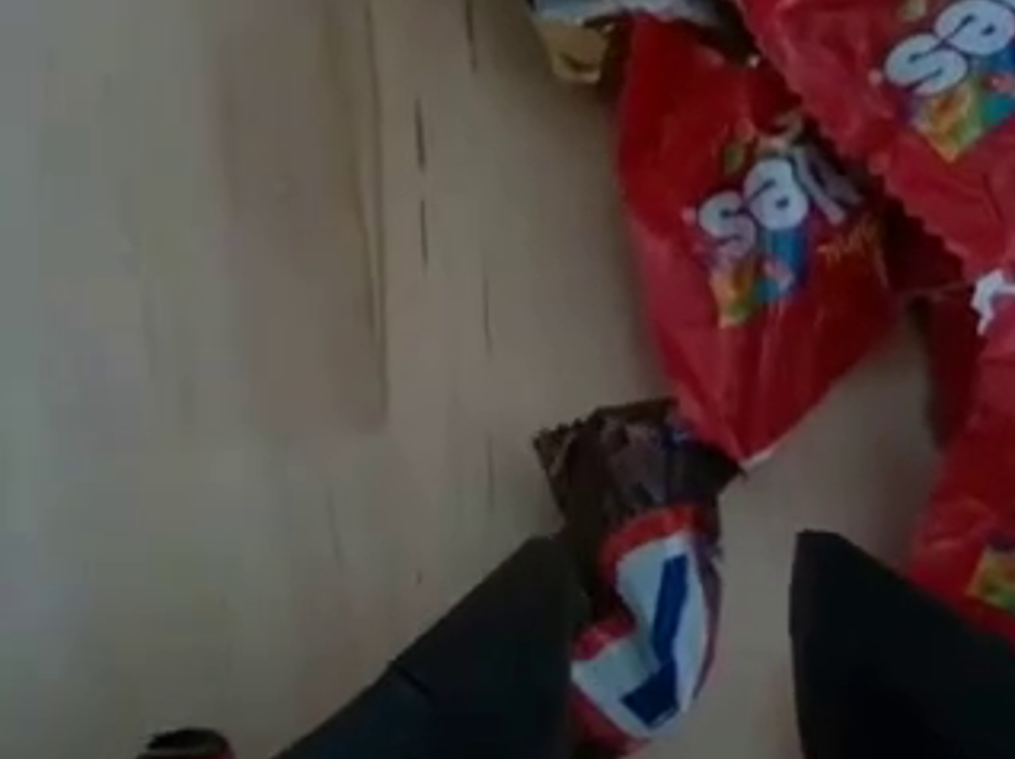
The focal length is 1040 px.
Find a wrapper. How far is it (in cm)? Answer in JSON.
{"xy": [636, 483], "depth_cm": 13.6}
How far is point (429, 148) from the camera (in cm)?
16.2
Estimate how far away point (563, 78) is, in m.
0.159
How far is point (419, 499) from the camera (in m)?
0.148
